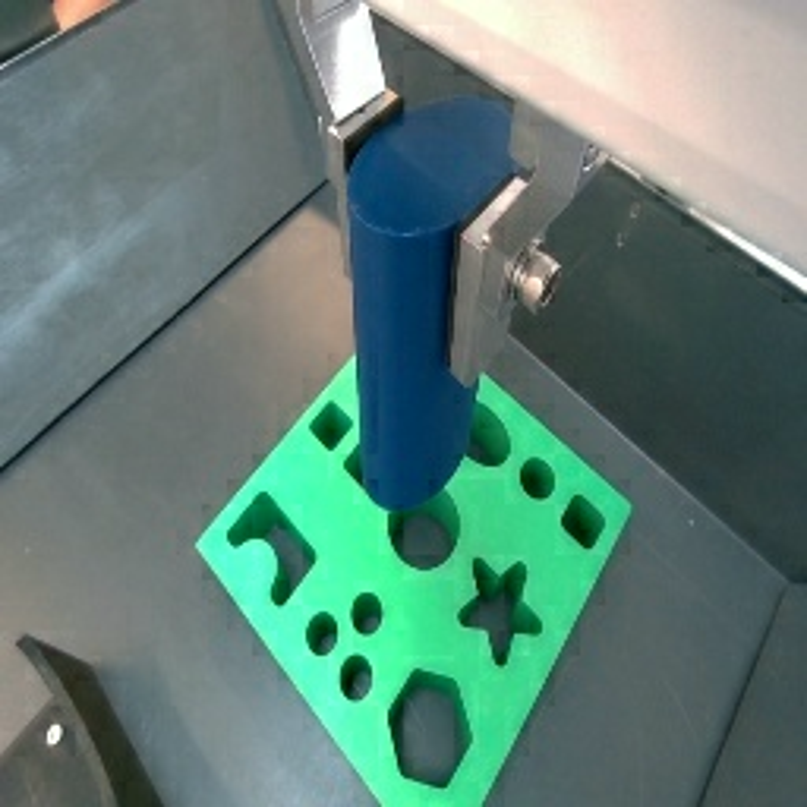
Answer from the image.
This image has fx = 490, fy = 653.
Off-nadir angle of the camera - 32 degrees
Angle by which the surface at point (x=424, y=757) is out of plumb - 89 degrees
